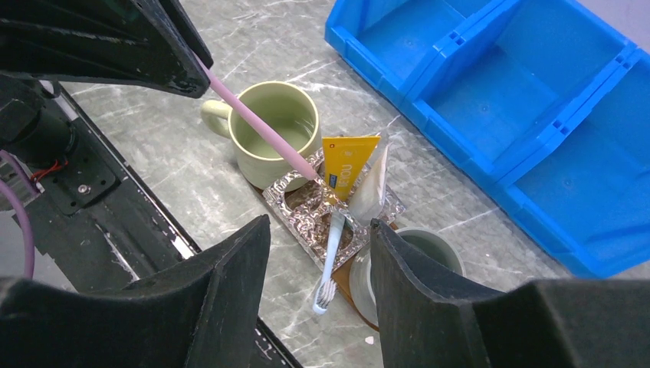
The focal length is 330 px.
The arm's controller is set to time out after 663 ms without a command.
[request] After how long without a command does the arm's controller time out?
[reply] 663 ms
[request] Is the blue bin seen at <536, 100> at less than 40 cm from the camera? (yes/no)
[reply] no
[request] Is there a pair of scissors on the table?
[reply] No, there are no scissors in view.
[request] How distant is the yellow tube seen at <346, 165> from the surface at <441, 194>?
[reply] 20.1 cm
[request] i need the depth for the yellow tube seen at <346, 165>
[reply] 29.4 cm
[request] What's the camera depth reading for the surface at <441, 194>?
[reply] 44.3 cm
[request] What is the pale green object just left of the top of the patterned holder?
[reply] A mug
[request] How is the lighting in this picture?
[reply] The scene is evenly and brightly lit, so the objects on the table are easy to see.
